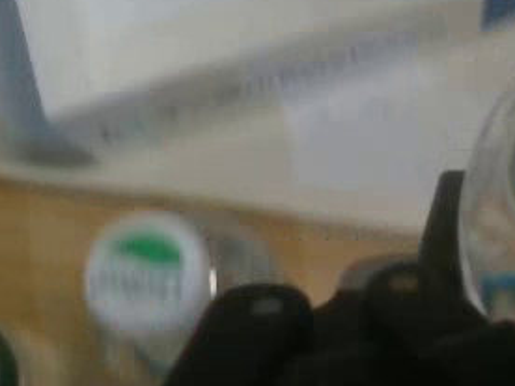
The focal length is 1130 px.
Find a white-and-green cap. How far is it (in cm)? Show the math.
Position in the image: (150, 291)
Edge pixels: (139, 212), (155, 338)
Size in pixels = √((155 - 139)² + (338 - 212)²) = 127 px
Actual size ≈ 3.4 cm
Depth = focal length · actual size / size in pixels = 1130 · 3.4 / 127 = 30.3 cm
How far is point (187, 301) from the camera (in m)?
0.303
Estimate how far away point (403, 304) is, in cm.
12.6
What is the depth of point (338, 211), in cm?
50.2
